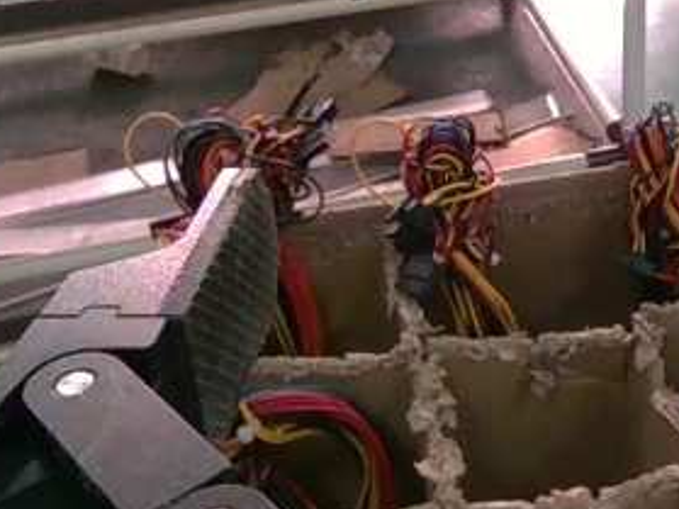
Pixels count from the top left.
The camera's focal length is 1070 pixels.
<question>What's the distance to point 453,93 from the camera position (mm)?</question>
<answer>1577</answer>
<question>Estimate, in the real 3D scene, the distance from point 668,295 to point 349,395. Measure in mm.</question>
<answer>159</answer>
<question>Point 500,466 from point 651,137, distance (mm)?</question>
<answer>162</answer>
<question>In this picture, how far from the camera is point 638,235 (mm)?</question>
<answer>492</answer>
